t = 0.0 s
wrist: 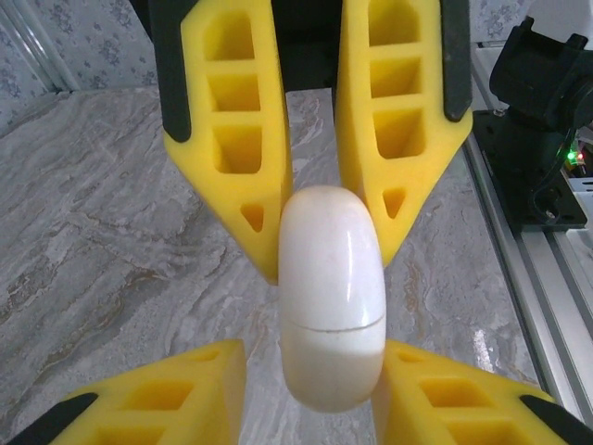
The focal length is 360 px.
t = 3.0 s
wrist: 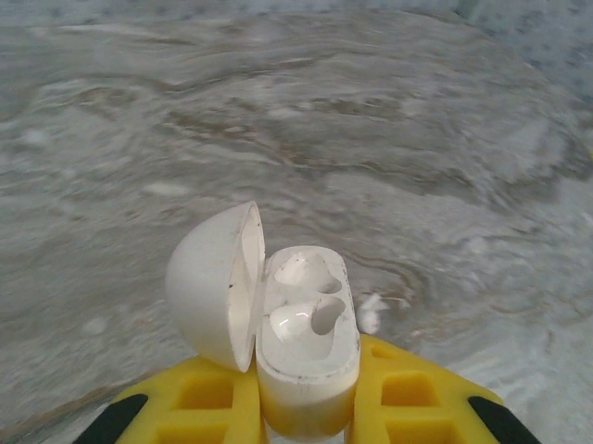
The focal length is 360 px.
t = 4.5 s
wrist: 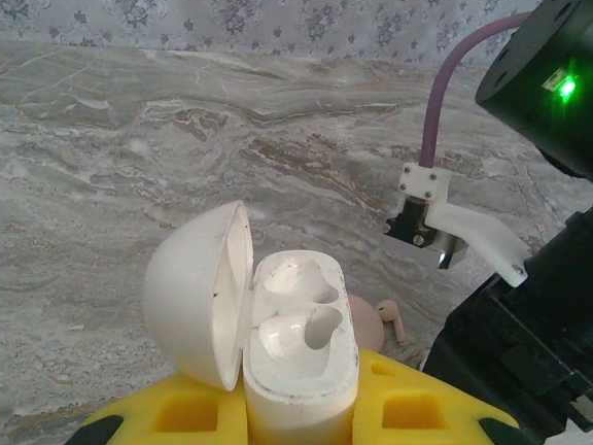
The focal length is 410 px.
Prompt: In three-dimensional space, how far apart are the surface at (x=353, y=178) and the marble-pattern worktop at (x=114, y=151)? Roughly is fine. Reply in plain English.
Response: Taking depth into account, the surface at (x=353, y=178) and the marble-pattern worktop at (x=114, y=151) are 0.22 m apart.

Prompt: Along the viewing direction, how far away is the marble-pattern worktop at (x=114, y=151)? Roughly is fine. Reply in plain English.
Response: The marble-pattern worktop at (x=114, y=151) appears at a camera distance of 0.33 m.

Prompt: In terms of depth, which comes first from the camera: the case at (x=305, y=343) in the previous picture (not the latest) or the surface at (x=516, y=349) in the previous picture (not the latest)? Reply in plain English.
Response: Checking the case at (x=305, y=343) in the previous picture (not the latest) against the surface at (x=516, y=349) in the previous picture (not the latest), the one with less depth is the case at (x=305, y=343) in the previous picture (not the latest).

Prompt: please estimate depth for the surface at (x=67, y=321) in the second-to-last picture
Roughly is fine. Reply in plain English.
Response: The z-distance from the camera to the surface at (x=67, y=321) in the second-to-last picture is 0.21 m.

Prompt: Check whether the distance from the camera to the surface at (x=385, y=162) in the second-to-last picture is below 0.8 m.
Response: yep

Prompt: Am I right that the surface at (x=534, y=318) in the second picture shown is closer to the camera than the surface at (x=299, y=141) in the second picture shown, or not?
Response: yep

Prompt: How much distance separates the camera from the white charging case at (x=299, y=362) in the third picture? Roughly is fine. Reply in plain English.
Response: The camera depth at the white charging case at (x=299, y=362) in the third picture is 0.07 m.

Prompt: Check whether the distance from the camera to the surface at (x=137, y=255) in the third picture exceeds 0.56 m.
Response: nope

